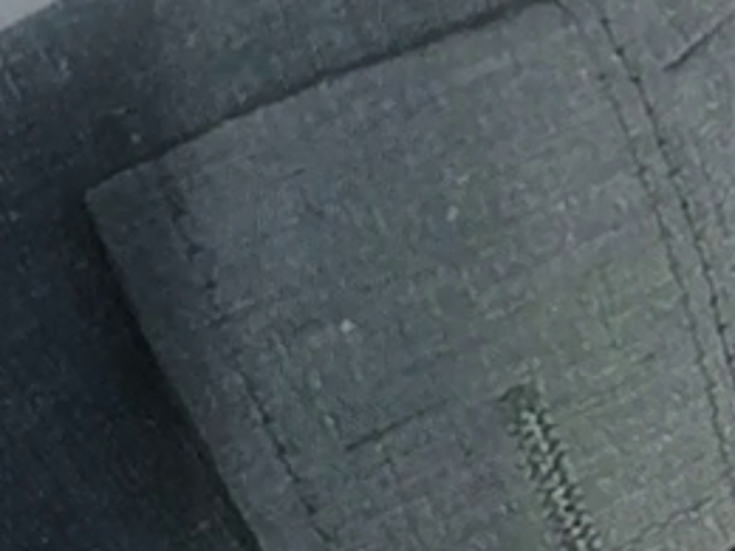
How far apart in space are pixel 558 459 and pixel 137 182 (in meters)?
0.05

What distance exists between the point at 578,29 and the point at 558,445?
4.3 centimetres

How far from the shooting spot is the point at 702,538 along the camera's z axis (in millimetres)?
105

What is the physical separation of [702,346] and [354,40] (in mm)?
51

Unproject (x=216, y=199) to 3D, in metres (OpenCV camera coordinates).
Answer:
(-0.014, -0.007, 0.085)

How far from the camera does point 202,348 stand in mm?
86

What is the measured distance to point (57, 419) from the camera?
8.4 cm

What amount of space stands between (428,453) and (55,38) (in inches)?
2.08

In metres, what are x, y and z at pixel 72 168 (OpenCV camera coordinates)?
(-0.026, -0.009, 0.082)

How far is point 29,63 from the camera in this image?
79mm

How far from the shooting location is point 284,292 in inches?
3.46

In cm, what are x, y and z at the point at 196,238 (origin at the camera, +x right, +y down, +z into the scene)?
(-1.5, -0.3, 8.5)

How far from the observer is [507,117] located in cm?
9.2

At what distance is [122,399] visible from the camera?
0.280ft

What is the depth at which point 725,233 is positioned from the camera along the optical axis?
0.10m

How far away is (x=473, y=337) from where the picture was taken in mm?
93
